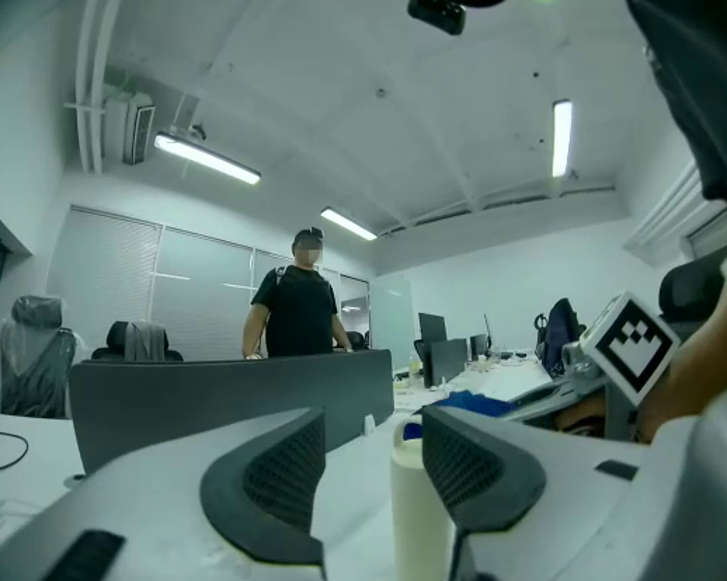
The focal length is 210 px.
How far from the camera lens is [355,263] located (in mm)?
4227

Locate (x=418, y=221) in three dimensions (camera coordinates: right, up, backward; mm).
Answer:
(1139, 1453, -4239)

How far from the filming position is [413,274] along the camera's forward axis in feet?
13.61

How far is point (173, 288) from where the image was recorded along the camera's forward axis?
1831mm

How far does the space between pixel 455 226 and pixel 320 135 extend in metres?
2.81

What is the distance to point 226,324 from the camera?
2228 millimetres

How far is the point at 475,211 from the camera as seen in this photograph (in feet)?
11.75

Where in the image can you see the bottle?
(420,512)

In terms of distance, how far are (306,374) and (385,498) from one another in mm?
298

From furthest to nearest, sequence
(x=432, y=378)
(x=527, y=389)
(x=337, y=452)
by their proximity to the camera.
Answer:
(x=432, y=378)
(x=527, y=389)
(x=337, y=452)

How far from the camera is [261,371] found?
0.36 m

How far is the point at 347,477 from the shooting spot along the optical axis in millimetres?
341

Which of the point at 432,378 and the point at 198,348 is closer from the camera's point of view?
the point at 432,378

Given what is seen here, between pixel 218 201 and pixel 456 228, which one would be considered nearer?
pixel 218 201

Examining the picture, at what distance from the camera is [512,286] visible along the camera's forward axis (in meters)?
2.99

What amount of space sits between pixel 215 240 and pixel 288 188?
4.870 feet

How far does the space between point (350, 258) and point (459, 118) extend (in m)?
2.89

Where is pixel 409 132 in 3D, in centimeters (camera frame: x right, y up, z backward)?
(54.6, 195.8, -228.1)
